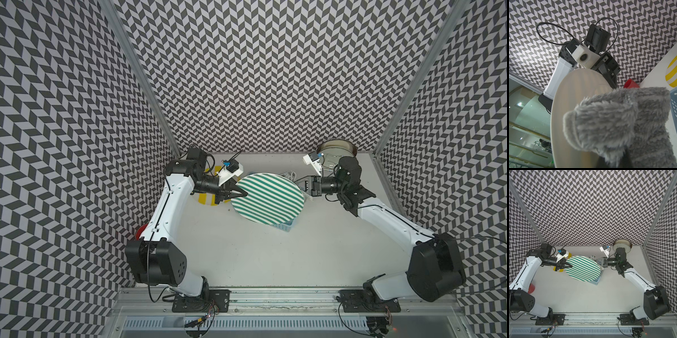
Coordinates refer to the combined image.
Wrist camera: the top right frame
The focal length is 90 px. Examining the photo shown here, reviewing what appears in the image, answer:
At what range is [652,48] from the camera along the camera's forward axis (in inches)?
23.51

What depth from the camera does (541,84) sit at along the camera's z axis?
0.791 meters

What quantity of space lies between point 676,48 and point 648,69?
20.5 cm

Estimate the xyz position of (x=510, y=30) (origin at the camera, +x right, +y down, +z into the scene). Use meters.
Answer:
(-0.479, -0.295, 0.641)

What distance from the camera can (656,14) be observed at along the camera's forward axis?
51.7 cm

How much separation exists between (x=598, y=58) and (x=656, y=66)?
52.6cm

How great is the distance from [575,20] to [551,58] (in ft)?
0.904

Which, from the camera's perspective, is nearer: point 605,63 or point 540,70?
point 605,63

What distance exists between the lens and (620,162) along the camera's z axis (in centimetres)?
6.0

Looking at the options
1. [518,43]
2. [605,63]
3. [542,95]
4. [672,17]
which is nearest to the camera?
[605,63]

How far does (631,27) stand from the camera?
562 mm

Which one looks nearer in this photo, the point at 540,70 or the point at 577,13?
the point at 577,13

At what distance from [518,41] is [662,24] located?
89.7cm

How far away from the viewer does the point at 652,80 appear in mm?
540

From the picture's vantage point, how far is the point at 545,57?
0.689 metres

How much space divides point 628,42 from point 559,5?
0.447 m

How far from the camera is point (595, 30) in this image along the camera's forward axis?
0.919 feet

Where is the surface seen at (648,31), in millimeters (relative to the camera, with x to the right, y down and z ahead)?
(349, -312, 558)

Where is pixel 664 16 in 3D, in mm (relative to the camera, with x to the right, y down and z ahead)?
(430, -375, 515)

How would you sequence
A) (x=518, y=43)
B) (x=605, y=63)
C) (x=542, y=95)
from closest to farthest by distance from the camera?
(x=605, y=63) < (x=542, y=95) < (x=518, y=43)

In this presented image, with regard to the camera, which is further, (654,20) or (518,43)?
(518,43)

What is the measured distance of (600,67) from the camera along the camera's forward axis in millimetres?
254

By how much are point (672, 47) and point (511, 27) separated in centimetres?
97.3
